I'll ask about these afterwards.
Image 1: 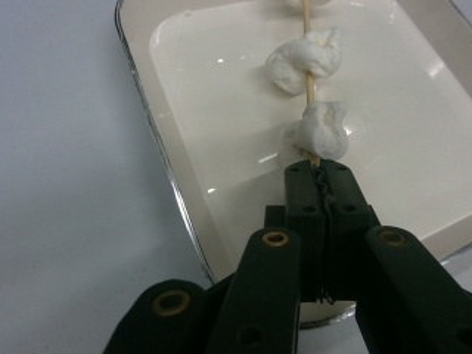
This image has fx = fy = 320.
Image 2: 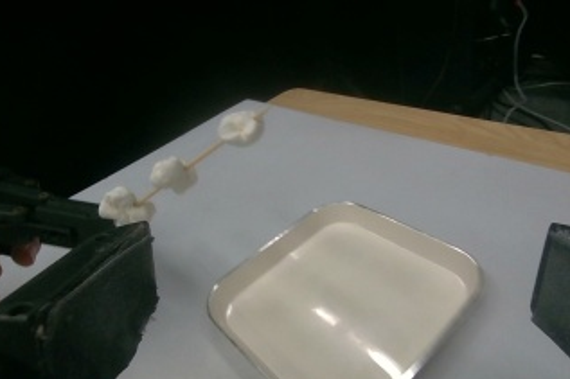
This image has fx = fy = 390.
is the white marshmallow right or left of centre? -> left
